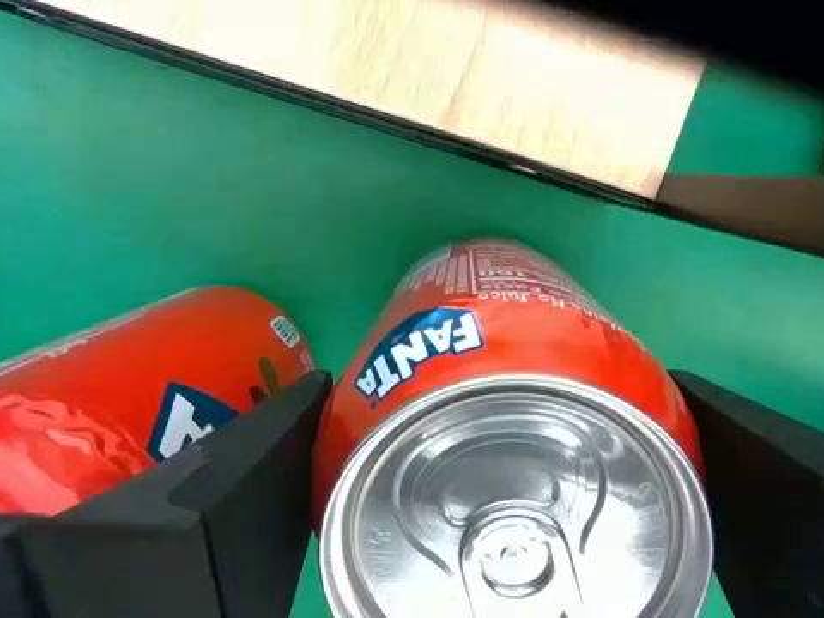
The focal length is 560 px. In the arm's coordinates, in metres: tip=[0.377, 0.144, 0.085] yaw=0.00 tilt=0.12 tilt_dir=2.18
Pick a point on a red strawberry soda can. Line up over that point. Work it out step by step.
Red strawberry soda can: pixel (510, 464)
Where the gripper would land: (509, 403)
Error right in the picture ≈ -0.001 m
Error up in the picture ≈ 0.006 m, after correcting for the viewing angle (in raw pixels, the point is below the landing spot)
Picture right, in the arm's axes = (cos(yaw), sin(yaw)) = (cos(0.00), sin(0.00)) = (1.000, 0.000)
Picture up, in the arm's axes = (-sin(yaw), cos(yaw)) = (0.000, 1.000)
Move = error right · picture right + error up · picture up = -0.001 · (1.000, 0.000) + 0.006 · (0.000, 1.000) = (-0.001, 0.006) m
Target = tip + move = (0.377, 0.144) + (-0.001, 0.006) = (0.376, 0.150) m
Distance to move = √((-0.001)² + 0.006²) = 0.006 m
Already lined up (within 0.02 m)? 0.006 < 0.02, so yes
